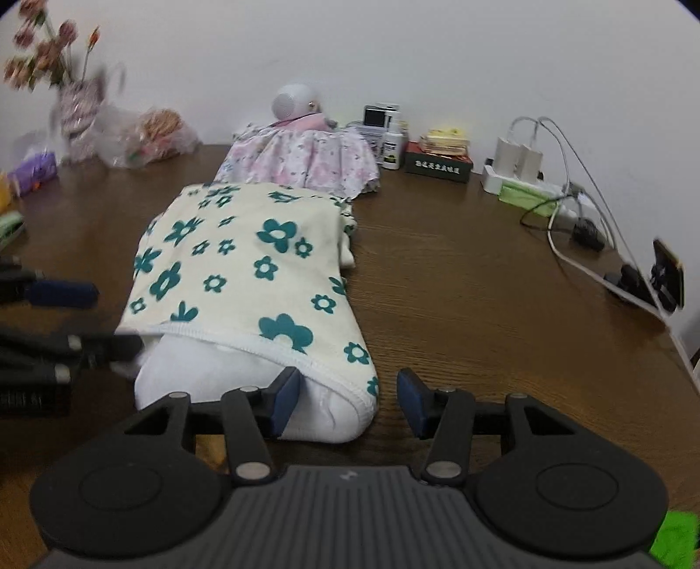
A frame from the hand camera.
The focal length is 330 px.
Q: How far back from point <204, 338> is point <134, 402> along the optical axis?
A: 0.026 meters
Q: How far back from point <316, 387> is point <513, 39> along the optical axis?
A: 0.239 meters
Q: How far back from point <495, 419> is point <415, 453> along the optical axis?
A: 0.064 meters
Q: How much distance separates the camera from point <302, 509>?
A: 0.046 meters
Q: How much distance lies between point <415, 453> and point <316, 387>, point to point?
A: 0.062 meters
Q: Distance, point <302, 509> to point <204, 338>?
A: 0.101 meters
Q: how far apart point <513, 39> and point <134, 402>
A: 0.673 meters
